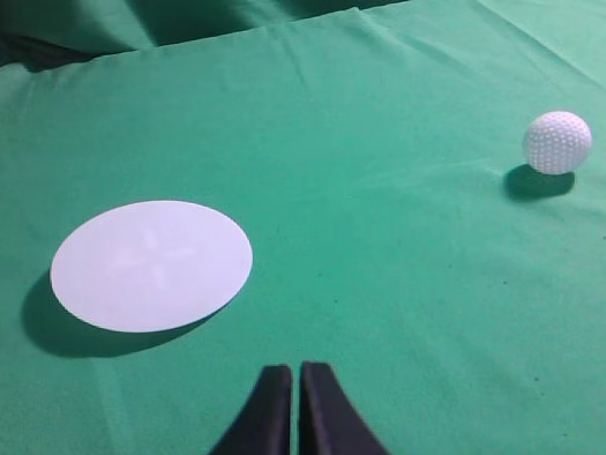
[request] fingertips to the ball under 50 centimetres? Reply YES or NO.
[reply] YES
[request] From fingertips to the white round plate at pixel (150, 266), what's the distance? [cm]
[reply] From the fingertips, the distance to the white round plate comes to 24.4 centimetres.
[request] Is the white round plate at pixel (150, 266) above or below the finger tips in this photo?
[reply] In the photo, the white round plate at pixel (150, 266) is above the finger tips.
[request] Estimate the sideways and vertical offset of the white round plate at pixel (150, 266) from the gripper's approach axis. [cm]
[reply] The in-plane displacement from the gripper axis to the white round plate at pixel (150, 266) amounts to 8.8 centimetres to the left and 5.6 centimetres down.
